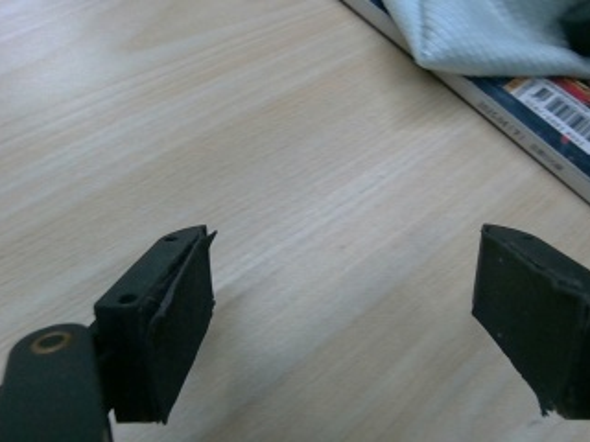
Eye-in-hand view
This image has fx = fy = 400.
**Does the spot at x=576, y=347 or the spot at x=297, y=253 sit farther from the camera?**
The spot at x=297, y=253

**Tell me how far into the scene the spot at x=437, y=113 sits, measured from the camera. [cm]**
15.3 cm

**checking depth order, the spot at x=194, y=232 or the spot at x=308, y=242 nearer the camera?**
The spot at x=194, y=232

